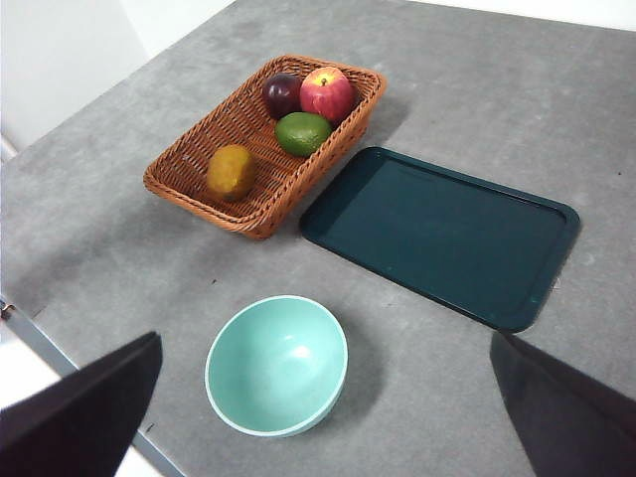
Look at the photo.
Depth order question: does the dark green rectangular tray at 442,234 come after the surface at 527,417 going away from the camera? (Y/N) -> Y
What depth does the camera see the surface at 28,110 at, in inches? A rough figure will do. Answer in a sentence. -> The surface at 28,110 has a depth from the camera of 53 in.
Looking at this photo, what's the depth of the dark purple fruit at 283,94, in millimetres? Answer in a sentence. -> The camera sees the dark purple fruit at 283,94 at a depth of 587 mm.
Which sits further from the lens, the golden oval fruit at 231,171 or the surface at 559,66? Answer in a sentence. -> Of the surface at 559,66 and the golden oval fruit at 231,171, the one with the larger depth is the surface at 559,66.
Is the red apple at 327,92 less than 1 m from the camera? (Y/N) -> Y
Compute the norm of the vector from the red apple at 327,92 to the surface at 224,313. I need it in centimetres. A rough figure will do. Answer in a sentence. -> The distance separating the red apple at 327,92 and the surface at 224,313 is roughly 29 cm.
